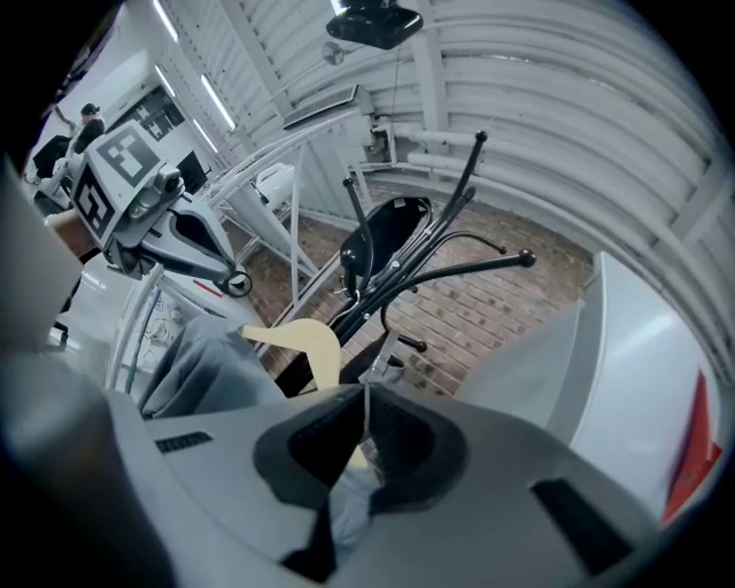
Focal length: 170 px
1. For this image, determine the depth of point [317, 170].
82.5 centimeters
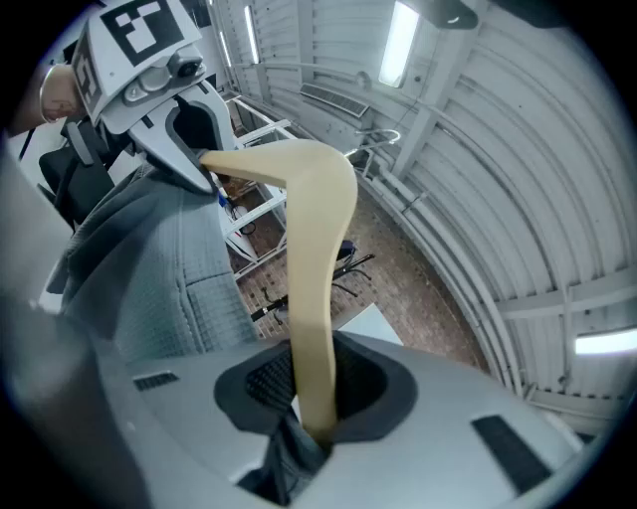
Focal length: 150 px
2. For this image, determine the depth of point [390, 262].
146.2 centimeters
